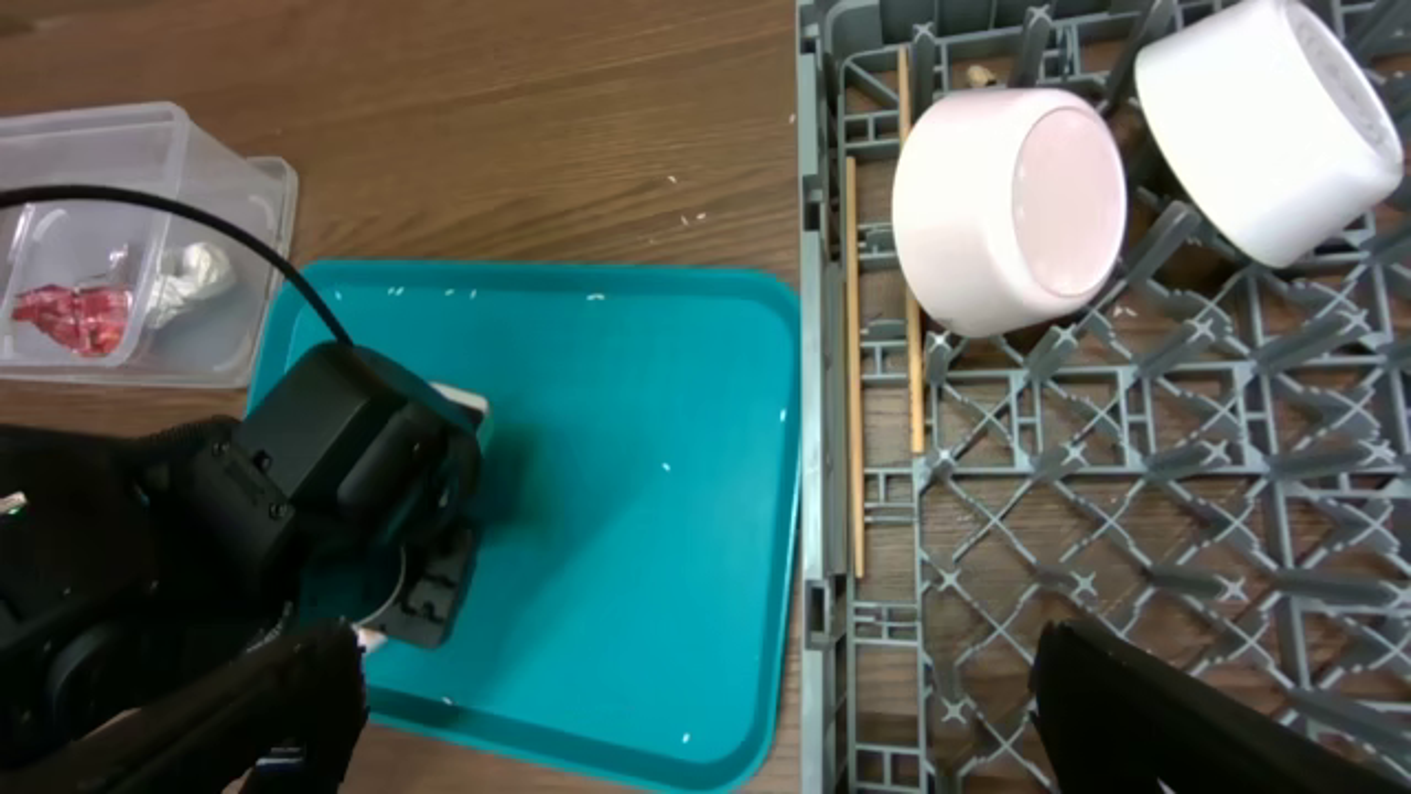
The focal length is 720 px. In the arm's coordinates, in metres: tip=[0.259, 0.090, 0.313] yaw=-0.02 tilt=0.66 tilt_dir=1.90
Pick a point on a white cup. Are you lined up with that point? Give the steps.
White cup: at (1010, 186)
Spot straight below the gripper: (836, 567)
Offset right in the picture ≈ 0.078 m
Offset up in the picture ≈ 0.155 m
Picture right, in the arm's axes = (cos(yaw), sin(yaw)) = (cos(-0.02), sin(-0.02)) = (1.000, -0.020)
Picture up, in the arm's axes = (-sin(yaw), cos(yaw)) = (0.020, 1.000)
Move = offset right × picture right + offset up × picture up = 0.078 × (1.000, -0.020) + 0.155 × (0.020, 1.000) = (0.081, 0.153) m
Target = tip + move = (0.259, 0.090) + (0.081, 0.153) = (0.340, 0.243) m
Length of the move = √(0.081² + 0.153²) = 0.173 m
Lined up (within 0.02 m)? 0.173 ≥ 0.02, so no
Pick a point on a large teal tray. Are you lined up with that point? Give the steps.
Large teal tray: at (605, 671)
Spot straight below the gripper: (836, 567)
Offset right in the picture ≈ -0.143 m
Offset up in the picture ≈ -0.067 m
Picture right, in the arm's axes = (cos(yaw), sin(yaw)) = (cos(-0.02), sin(-0.02)) = (1.000, -0.020)
Picture up, in the arm's axes = (-sin(yaw), cos(yaw)) = (0.020, 1.000)
Move = offset right × picture right + offset up × picture up = -0.143 × (1.000, -0.020) + (-0.067) × (0.020, 1.000) = (-0.144, -0.064) m
Target = tip + move = (0.259, 0.090) + (-0.144, -0.064) = (0.115, 0.026) m
Length of the move = √((-0.144)² + (-0.064)²) = 0.158 m
Lined up (within 0.02 m)? 0.158 ≥ 0.02, so no
